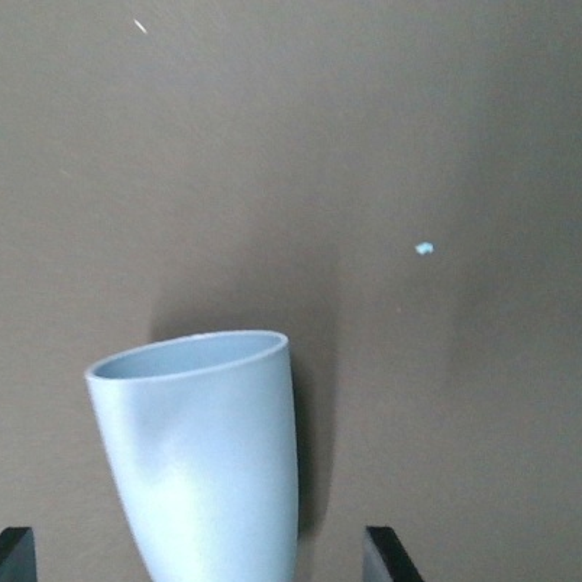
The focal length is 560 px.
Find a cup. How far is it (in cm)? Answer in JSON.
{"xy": [194, 411], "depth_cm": 21.1}
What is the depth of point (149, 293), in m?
0.264
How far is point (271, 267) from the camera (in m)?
0.258
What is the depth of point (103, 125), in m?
0.259
